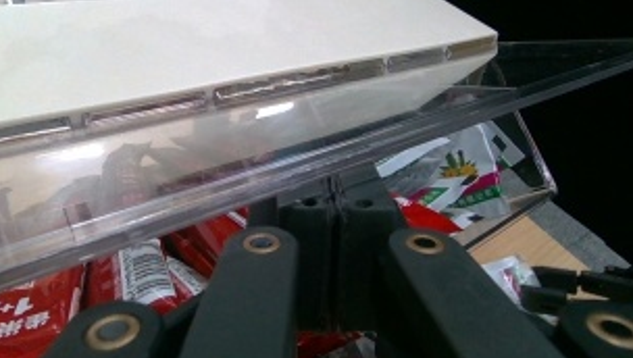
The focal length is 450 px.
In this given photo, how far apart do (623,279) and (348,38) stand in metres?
0.372

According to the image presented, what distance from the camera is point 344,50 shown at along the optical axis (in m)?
0.194

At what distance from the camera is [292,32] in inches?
7.65

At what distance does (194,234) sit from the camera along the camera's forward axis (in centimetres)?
14.9

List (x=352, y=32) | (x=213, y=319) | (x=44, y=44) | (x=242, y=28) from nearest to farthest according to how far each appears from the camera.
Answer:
(x=213, y=319)
(x=44, y=44)
(x=242, y=28)
(x=352, y=32)

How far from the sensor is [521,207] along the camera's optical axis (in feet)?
0.769

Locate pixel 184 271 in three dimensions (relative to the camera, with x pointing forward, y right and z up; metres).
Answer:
(0.131, -0.039, -0.027)

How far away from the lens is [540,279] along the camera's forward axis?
0.451 metres

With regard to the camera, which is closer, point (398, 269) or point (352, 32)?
point (398, 269)

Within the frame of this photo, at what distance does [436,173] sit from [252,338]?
0.179 metres

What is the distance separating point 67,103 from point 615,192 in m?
1.462

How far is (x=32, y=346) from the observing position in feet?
0.289

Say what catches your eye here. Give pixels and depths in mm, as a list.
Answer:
- lid [159,65]: 151 mm

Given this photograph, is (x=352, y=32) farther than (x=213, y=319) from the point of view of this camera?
Yes

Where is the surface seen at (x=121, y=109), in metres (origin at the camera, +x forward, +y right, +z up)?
(0.134, -0.059, 0.021)

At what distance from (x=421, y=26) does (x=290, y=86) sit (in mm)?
95

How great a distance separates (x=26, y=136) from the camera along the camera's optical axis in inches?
4.65

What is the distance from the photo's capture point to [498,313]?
0.060 m
